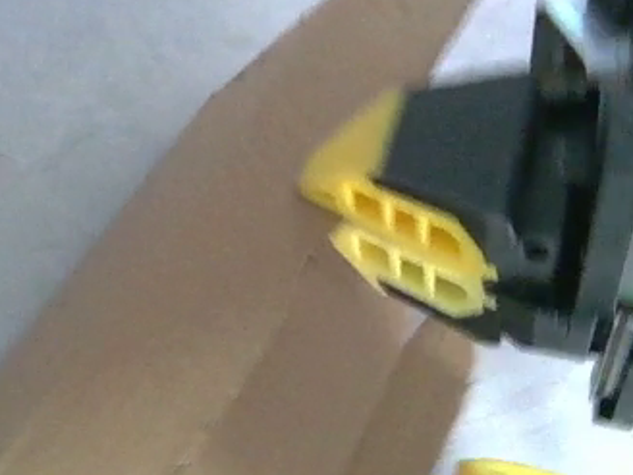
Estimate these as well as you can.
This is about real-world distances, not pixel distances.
how far is it the spot at 408,431 to the spot at 217,288
Reply in plain English.
310 mm or so.
Between the spot at 267,163 and the spot at 215,288, how far is it? Reply in plain English.
Just about 45 mm.
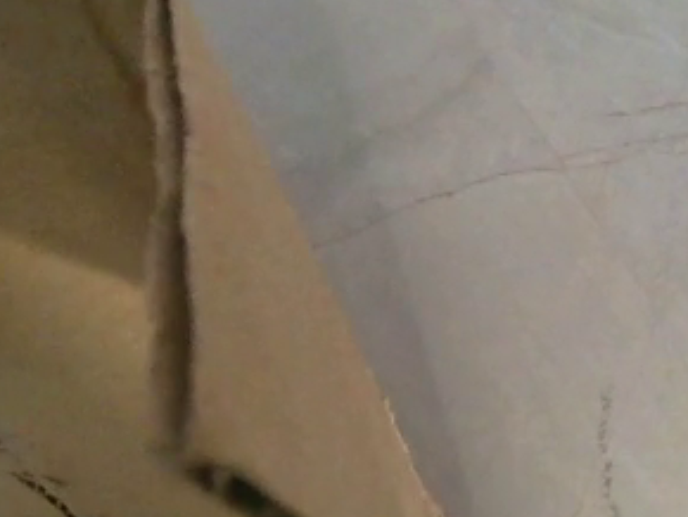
how far is it the spot at 516,349 to the spot at 551,179
Reply in plain English.
33 mm or so.
Between the spot at 615,399 and the spot at 516,489, how far is it? Reply in plain English.
Just about 27 mm.
